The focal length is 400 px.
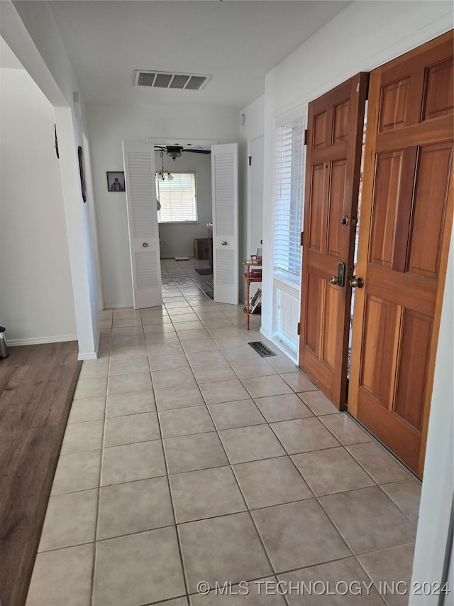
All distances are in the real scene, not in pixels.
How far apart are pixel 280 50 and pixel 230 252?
265cm

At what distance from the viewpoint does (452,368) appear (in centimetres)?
72

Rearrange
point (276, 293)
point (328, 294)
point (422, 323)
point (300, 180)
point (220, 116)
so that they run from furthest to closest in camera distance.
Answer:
point (220, 116)
point (276, 293)
point (300, 180)
point (328, 294)
point (422, 323)

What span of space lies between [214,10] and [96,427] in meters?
2.76

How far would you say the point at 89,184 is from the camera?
4992 mm

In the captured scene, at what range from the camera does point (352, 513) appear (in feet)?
6.12

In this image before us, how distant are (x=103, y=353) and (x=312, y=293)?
2079 millimetres

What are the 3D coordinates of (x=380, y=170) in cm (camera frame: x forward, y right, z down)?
(221, 85, -73)

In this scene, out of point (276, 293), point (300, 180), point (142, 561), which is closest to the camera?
point (142, 561)

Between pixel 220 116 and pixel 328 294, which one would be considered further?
pixel 220 116

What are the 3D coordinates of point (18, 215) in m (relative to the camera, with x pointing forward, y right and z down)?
(3.84, -2.00, -0.84)

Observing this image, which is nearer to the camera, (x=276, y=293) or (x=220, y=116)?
(x=276, y=293)

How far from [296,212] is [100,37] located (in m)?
2.01

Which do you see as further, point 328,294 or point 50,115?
point 50,115

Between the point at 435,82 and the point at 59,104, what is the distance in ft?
8.68

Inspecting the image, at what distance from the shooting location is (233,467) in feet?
7.18

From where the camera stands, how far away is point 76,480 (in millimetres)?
2102

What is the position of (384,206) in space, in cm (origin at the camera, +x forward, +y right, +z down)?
(220, 86, -53)

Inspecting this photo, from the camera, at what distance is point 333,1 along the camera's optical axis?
2455 millimetres

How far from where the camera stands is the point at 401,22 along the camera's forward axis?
202 cm

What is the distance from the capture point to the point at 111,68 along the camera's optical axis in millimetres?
3641

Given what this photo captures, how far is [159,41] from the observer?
302 centimetres

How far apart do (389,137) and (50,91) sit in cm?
227
